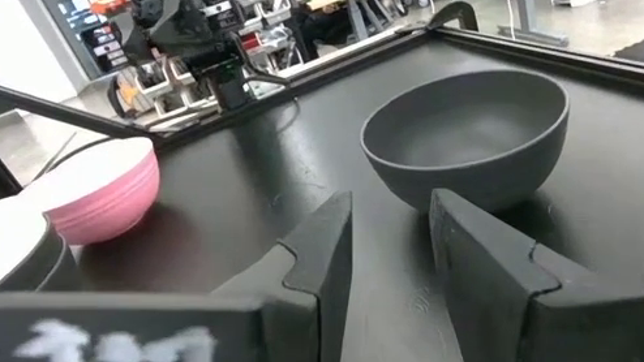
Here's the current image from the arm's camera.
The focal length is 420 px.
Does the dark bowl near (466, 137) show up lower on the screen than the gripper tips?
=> No.
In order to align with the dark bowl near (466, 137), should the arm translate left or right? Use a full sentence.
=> The lateral correction needed for the dark bowl near (466, 137) is to the right.
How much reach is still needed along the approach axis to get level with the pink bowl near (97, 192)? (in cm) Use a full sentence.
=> Measured along the approach axis, the fingertips are short of the pink bowl near (97, 192) by 27.1 cm.
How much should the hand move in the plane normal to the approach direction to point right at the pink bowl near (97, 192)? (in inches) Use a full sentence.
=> It's 10.2 in left and 5.6 in down in the gripper's frame.
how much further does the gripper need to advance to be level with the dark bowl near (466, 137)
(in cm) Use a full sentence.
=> The approach depth from the fingertips to the dark bowl near (466, 137) is about 24.9 cm.
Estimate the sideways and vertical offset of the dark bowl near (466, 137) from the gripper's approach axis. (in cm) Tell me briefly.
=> Go 9.1 cm right and 7.6 cm down.
